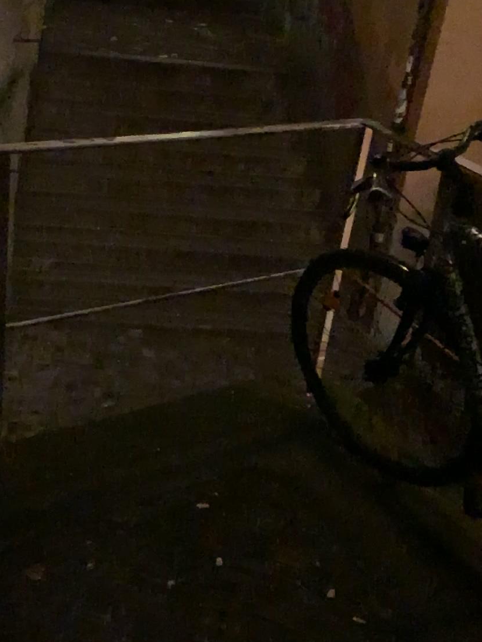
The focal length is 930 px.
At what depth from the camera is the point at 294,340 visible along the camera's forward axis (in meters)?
2.73

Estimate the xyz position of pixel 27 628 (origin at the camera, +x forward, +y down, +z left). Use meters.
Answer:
(1.94, 0.65, 0.45)

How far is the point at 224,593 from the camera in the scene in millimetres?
2134

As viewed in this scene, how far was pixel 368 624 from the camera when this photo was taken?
212 cm

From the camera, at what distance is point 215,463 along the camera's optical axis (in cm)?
261

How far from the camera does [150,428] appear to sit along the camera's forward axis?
2.74m

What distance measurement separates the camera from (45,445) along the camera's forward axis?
2.57m

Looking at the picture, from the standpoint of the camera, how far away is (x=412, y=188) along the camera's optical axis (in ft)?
7.96

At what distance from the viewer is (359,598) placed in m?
2.20

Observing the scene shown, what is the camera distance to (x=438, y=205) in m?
2.34
